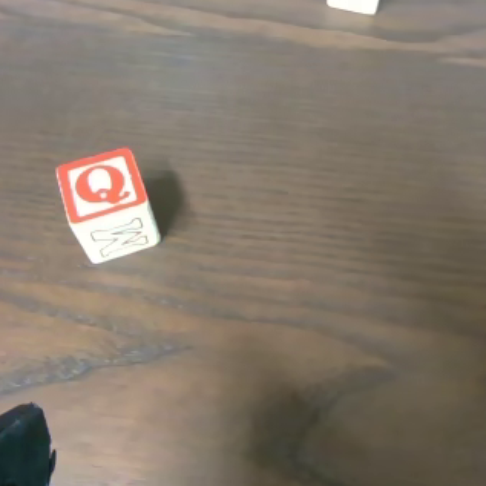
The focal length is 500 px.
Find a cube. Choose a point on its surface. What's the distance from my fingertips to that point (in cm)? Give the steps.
Where the fingertips would meet: pixel (282, 442), depth ≈ 9.5 cm
Cube: pixel (101, 187), depth ≈ 18.9 cm
Ahead = object depth - fingertip depth = 18.9 - 9.5 = 9.4 cm
Right of the fingertips ≈ -6.9 cm
Down from the fingertips ≈ -6.2 cm
Straight-line distance = √(ahead² + right² + down²) = √(9.4² + (-6.9)² + (-6.2)²) = 13.2 cm
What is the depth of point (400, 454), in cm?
17.6
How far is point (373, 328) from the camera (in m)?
0.199
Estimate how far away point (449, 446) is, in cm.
17.8
